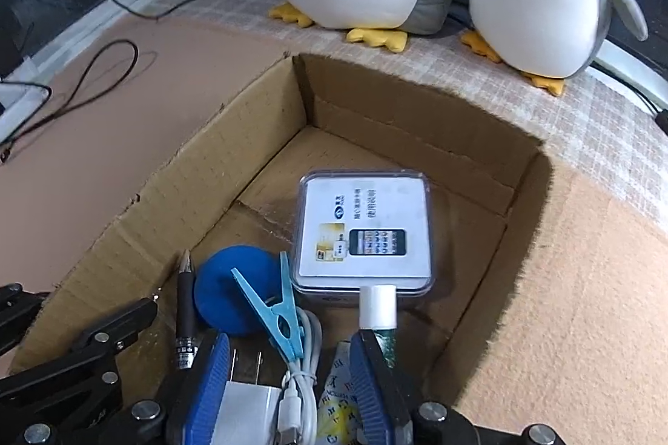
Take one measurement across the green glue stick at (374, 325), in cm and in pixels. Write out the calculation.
Physical size ≈ 1.6 cm
Opposite edges: (358, 325), (396, 326)
Size in the image = √((396 − 358)² + (326 − 325)²) = 38 px
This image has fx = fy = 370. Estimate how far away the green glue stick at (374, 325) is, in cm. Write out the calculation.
Depth = focal length × physical size / size in the image = 370 × 1.6 / 38 = 15.6 cm
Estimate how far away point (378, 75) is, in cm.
19.2
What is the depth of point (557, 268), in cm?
18.2
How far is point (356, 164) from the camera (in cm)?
23.3
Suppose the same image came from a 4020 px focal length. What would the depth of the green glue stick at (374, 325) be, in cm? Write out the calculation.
Depth = focal length × physical size / size in the image = 4020 × 1.6 / 38 = 169.3 cm
